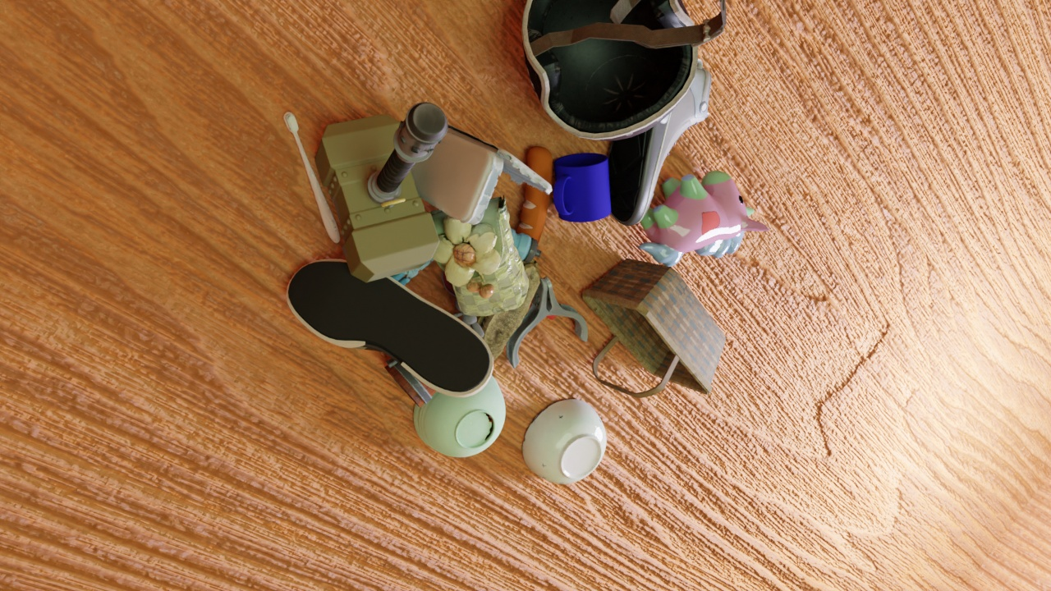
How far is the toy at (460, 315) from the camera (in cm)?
111.3
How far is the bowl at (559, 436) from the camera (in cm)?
129.4
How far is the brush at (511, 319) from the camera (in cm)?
114.6
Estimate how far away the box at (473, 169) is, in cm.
96.5
